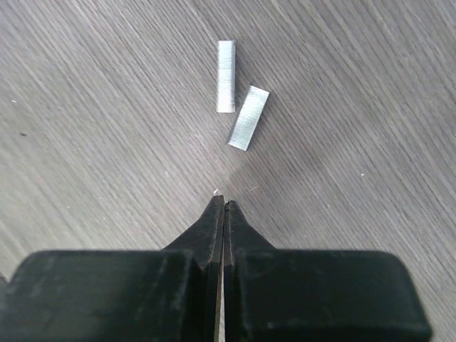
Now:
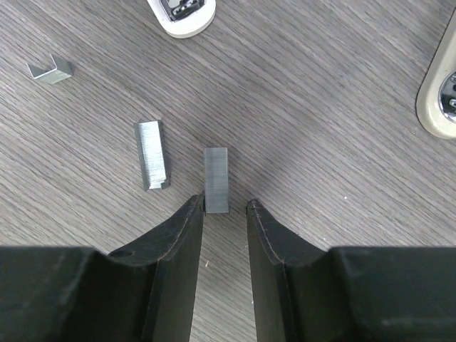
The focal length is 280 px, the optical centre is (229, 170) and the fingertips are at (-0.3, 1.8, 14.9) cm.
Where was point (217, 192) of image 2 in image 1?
[246, 129]
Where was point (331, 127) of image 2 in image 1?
[374, 103]
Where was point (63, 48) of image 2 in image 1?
out of view
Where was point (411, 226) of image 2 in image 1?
[415, 223]
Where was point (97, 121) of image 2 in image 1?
[160, 30]
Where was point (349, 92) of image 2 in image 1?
[405, 74]
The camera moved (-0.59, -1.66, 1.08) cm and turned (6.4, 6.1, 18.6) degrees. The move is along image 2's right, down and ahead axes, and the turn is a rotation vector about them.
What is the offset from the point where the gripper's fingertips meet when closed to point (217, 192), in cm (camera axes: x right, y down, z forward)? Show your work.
Match in image 1: (246, 129)
Lens distortion: small
With the camera's turn undone = (246, 129) rotated by (-6.4, -6.1, -18.6) degrees = (208, 162)
Disparity in y = 162 - 192 = -30 px
Pixels from centre = 162 - 170 = -8 px
Depth = (focal length * move down - pixels from centre * move ahead) / disparity = (280 * (-1.66) - (-8) * 1.08) / (-30) = (-464.8 - (-8.64)) / (-30) = -456.16 / (-30) = 15.2 cm
Right of the camera = (x - centre x) * depth / focal length = (217 - 229) * 15.2 / 280 = -0.7 cm
Down from the camera = (y - centre y) * depth / focal length = (192 - 170) * 15.2 / 280 = 1.2 cm
From the fingertips = (right, down, depth) - fingertips = (-0.7, 1.2, 15.2) - (-0.3, 1.8, 14.9) = (-0.4, -0.6, 0.3) cm
Between the fingers? maybe
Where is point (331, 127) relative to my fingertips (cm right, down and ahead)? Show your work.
Match in image 1: (374, 103)
Lens distortion: small
With the camera's turn undone = (374, 103) rotated by (-6.4, -6.1, -18.6) degrees = (314, 102)
Disparity in y = 102 - 127 = -25 px
Pixels from centre = 102 - 170 = -68 px
Depth = (focal length * move down - pixels from centre * move ahead) / disparity = (280 * (-1.66) - (-68) * 1.08) / (-25) = (-464.8 - (-73.44)) / (-25) = -391.36 / (-25) = 15.7 cm
Right of the camera = (x - centre x) * depth / focal length = (331 - 229) * 15.7 / 280 = 5.7 cm
Down from the camera = (y - centre y) * depth / focal length = (127 - 170) * 15.7 / 280 = -2.4 cm
From the fingertips = (right, down, depth) - fingertips = (5.7, -2.4, 15.7) - (-0.3, 1.8, 14.9) = (6.0, -4.2, 0.8) cm
Between the fingers? no
